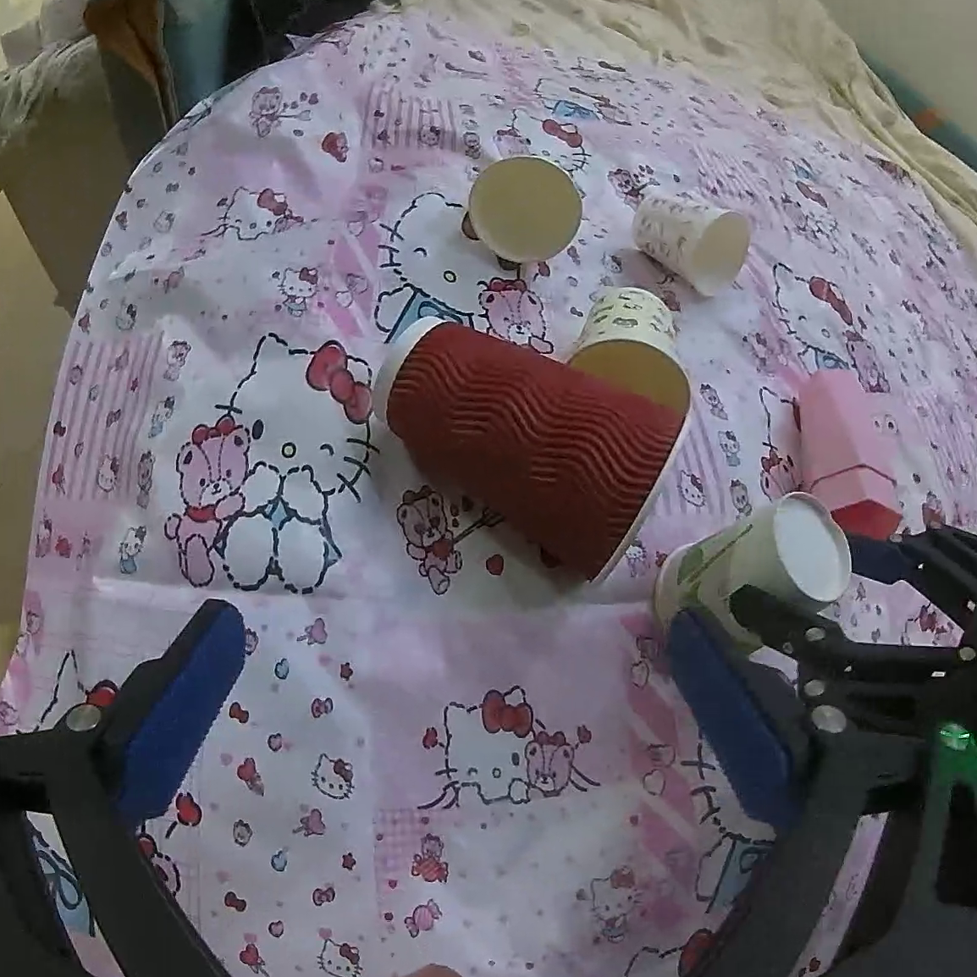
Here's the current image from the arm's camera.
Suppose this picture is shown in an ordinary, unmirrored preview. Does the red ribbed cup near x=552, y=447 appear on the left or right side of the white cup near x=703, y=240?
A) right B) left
B)
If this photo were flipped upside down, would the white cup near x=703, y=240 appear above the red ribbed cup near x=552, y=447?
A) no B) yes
A)
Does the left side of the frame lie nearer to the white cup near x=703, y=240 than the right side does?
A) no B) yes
A)
